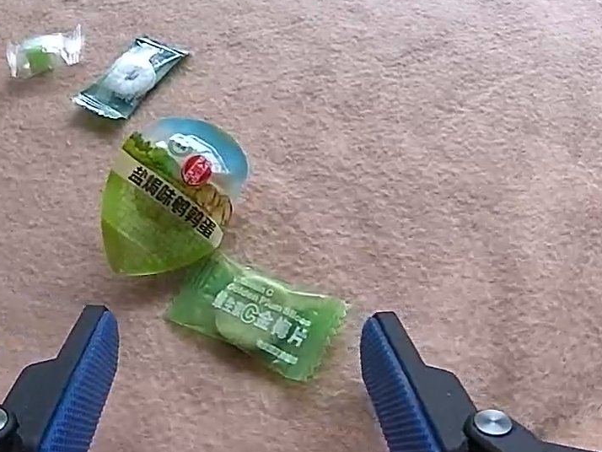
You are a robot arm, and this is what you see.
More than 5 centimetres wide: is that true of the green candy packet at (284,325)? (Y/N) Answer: N
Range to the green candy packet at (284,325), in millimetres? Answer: The camera is 135 millimetres from the green candy packet at (284,325).
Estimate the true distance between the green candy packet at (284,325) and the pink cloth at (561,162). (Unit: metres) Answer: roughly 0.11 metres
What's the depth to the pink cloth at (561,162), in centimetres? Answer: The pink cloth at (561,162) sits about 15 centimetres away.
